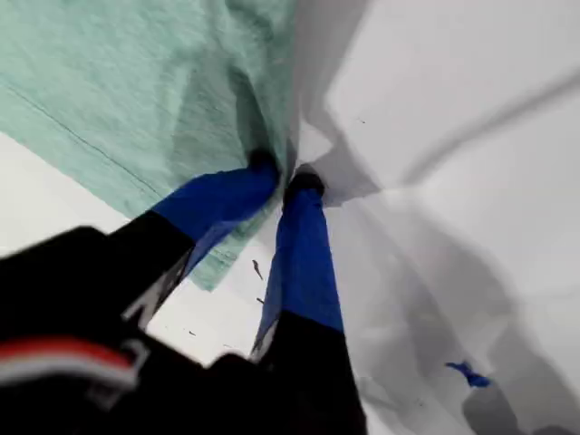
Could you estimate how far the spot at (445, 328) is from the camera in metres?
Looking through the camera, the spot at (445, 328) is about 0.162 meters away.

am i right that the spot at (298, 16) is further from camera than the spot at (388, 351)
No

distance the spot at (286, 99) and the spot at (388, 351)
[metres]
Measured in 3D, the distance from the spot at (286, 99) to the spot at (388, 351) is 0.108 meters.

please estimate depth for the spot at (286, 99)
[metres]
From the lens, the spot at (286, 99) is about 0.130 meters away.

